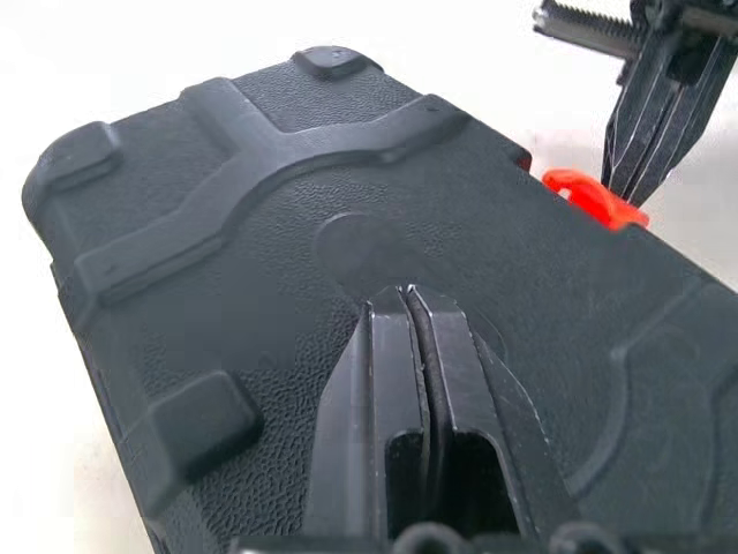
Judging by eye, the spot at pixel [618, 373] is 10.3 centimetres from the camera.
Judging by eye, the spot at pixel [385, 121] is 15.1 centimetres from the camera.
Judging by eye, the spot at pixel [361, 217] is 12.7 centimetres from the camera.
Judging by eye, the spot at pixel [271, 478] is 8.8 centimetres from the camera.
Judging by eye, the spot at pixel [418, 261] is 11.8 centimetres from the camera.
Judging by eye, the spot at pixel [60, 169] is 13.9 centimetres from the camera.
The depth of the spot at pixel [451, 297] is 11.2 centimetres.
